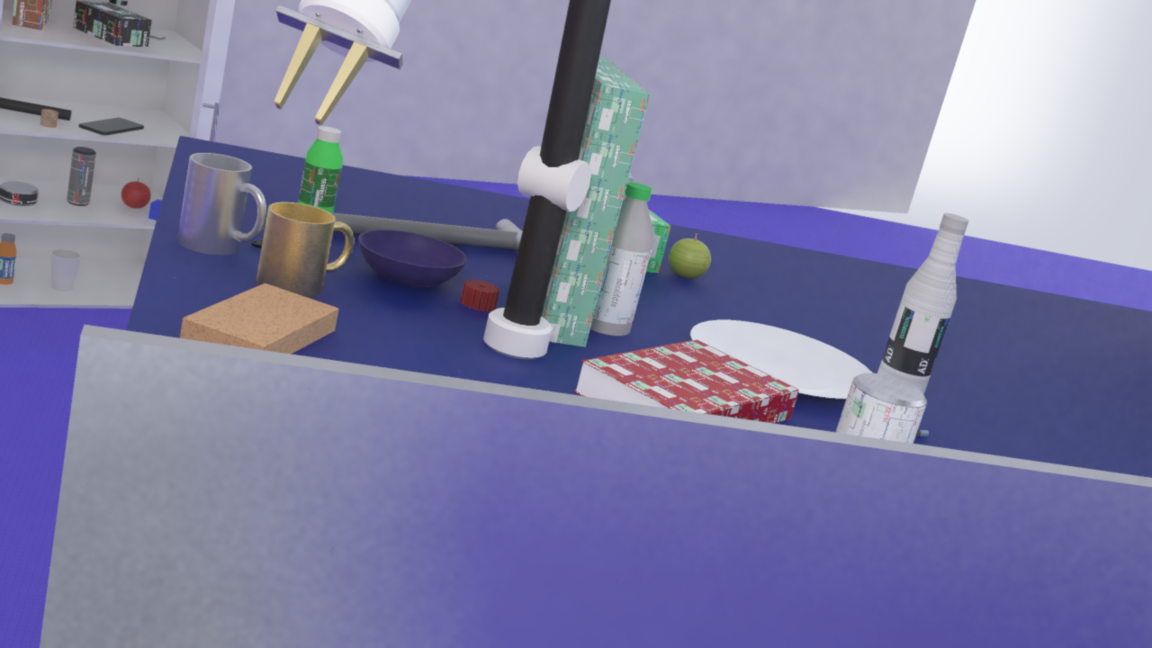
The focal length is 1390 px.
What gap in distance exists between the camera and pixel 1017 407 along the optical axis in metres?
1.774

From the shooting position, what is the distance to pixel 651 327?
1.727m

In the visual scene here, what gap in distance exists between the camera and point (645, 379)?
1.441 meters

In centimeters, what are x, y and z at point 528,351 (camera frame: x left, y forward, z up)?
(5.1, 150.8, -3.0)

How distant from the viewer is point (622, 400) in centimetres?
142.1

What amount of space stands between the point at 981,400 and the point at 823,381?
9.29 inches

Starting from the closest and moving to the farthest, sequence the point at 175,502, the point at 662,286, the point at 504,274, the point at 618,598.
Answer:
1. the point at 175,502
2. the point at 618,598
3. the point at 504,274
4. the point at 662,286

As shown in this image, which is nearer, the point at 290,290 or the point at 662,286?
the point at 290,290

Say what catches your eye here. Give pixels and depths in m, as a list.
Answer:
- bottle (322, 170): 1.809 m
- hammer (449, 234): 1.842 m

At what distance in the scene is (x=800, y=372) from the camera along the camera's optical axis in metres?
1.686

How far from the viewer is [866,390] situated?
1.343 m

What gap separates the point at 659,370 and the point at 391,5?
0.563 metres

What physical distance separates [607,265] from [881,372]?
0.359 metres

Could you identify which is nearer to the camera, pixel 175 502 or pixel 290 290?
pixel 175 502

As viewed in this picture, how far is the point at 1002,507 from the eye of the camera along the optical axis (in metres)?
1.118

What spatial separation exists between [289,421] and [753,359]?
0.830m

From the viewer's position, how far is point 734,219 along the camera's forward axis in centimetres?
587.2

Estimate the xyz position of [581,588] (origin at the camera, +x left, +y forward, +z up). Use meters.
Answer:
(-0.004, 1.068, -0.202)
